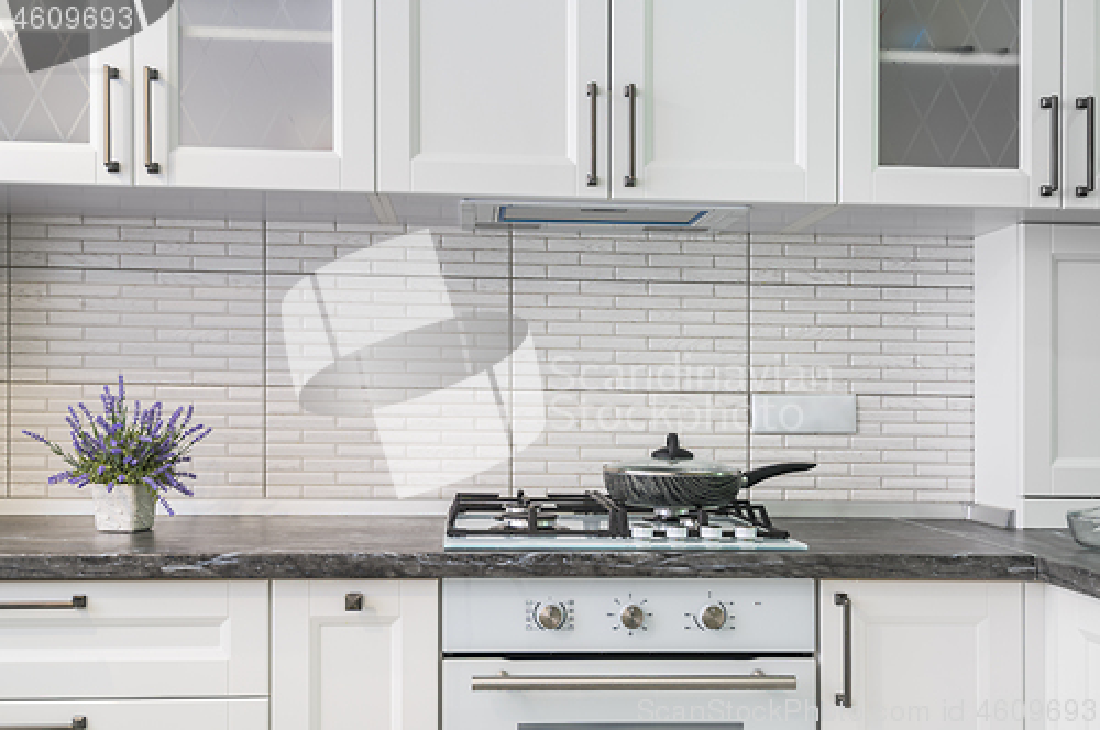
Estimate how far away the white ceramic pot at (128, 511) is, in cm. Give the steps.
Endpoints: (93, 507), (156, 507)
Real size ~ 13.0 cm
Apparent size = 156 - 93 = 63 px
Focal length ~ 890 px
Depth = focal length * real size / apparent size = 890 * 13.0 / 63 = 183.7 cm
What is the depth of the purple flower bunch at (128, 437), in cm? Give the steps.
Endpoints: (22, 430), (196, 475)
Real size ~ 37.9 cm
Apparent size = sqrt((196 - 22)**2 + (475 - 430)**2) = 180 px
Depth = focal length * real size / apparent size = 890 * 37.9 / 180 = 187.4 cm
